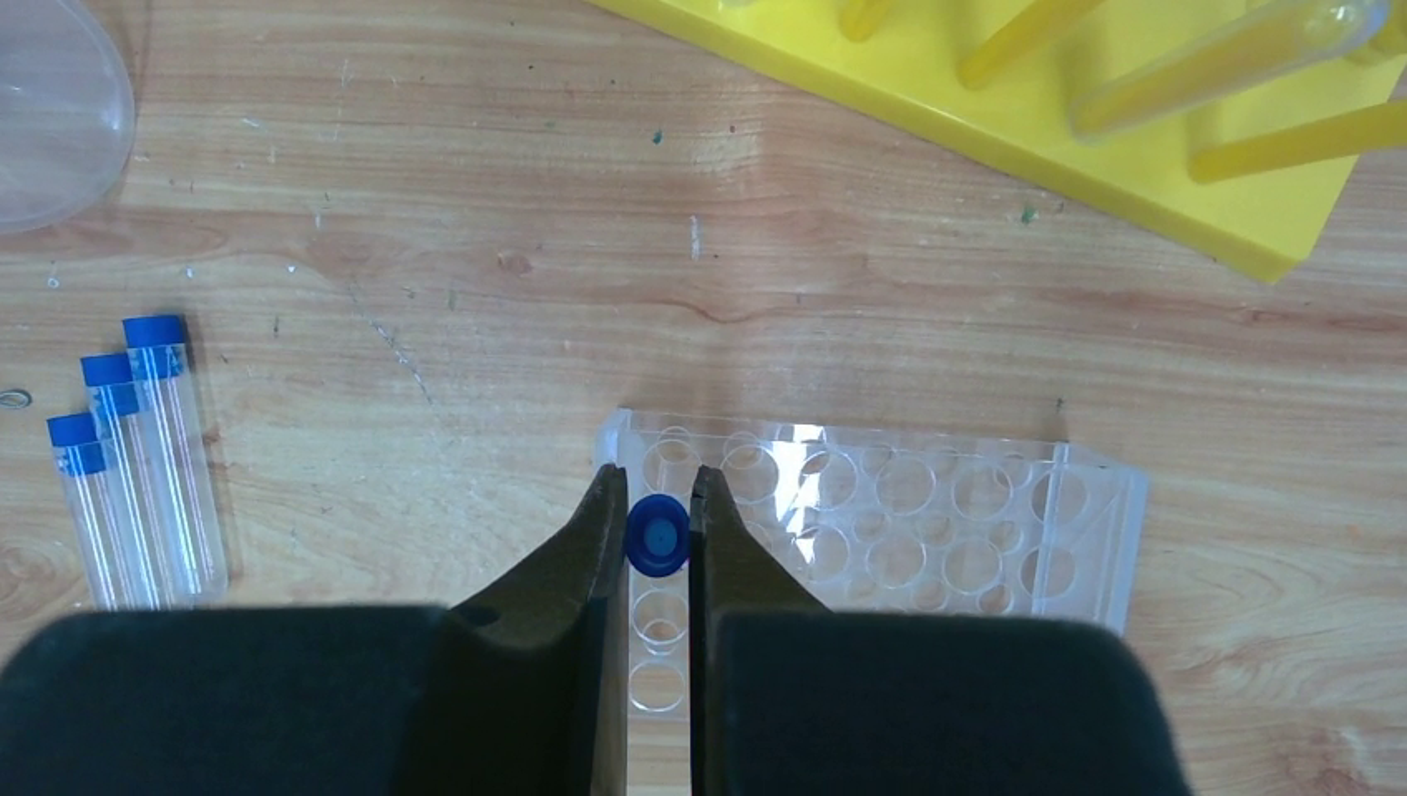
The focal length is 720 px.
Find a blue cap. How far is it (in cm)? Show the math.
Location: (657, 523)
Edges: (656, 495), (656, 576)
Size in the image = 576 - 495 = 81 px
Real size ≈ 1.4 cm
Depth = focal length × real size / size in the image = 720 × 1.4 / 81 = 12.4 cm
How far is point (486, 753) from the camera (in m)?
0.051
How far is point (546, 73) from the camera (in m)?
0.192
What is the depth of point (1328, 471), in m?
0.203
